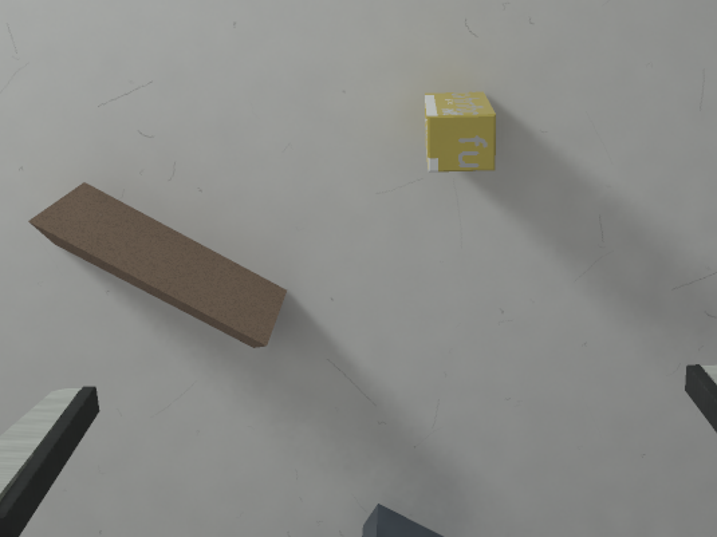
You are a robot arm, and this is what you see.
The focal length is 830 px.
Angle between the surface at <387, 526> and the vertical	0°
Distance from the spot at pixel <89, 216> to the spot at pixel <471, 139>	17.1 cm
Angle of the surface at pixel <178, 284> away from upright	0°
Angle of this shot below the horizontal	69°
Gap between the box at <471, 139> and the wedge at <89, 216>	9.9 cm
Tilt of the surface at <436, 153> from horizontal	3°
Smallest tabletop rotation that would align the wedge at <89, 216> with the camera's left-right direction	29°
